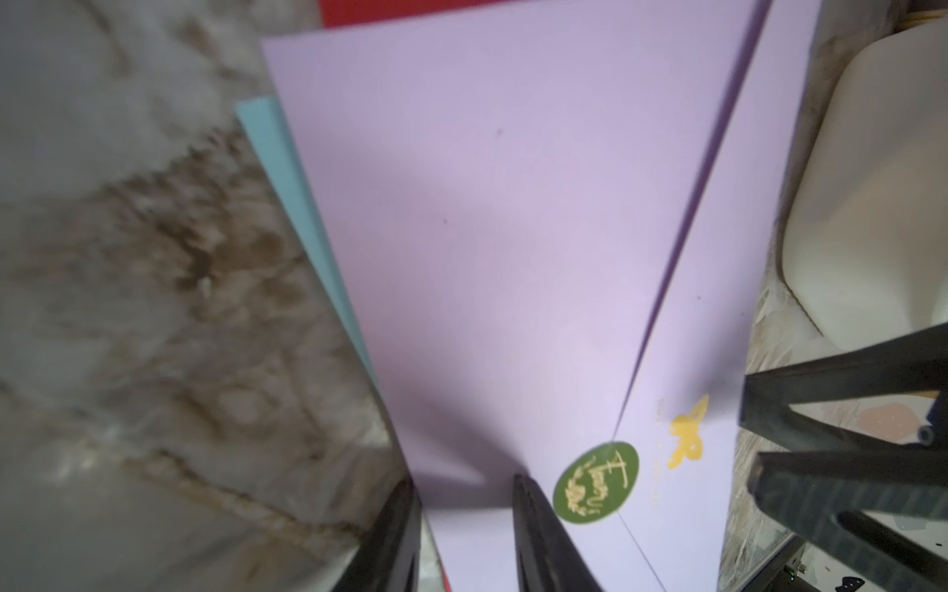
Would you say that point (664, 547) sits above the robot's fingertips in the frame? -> no
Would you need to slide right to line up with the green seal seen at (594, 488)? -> yes
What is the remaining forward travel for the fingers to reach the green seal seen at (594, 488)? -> 0.5 centimetres
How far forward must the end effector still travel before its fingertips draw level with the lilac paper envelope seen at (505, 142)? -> 1.0 centimetres
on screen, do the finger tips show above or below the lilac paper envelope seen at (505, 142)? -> below
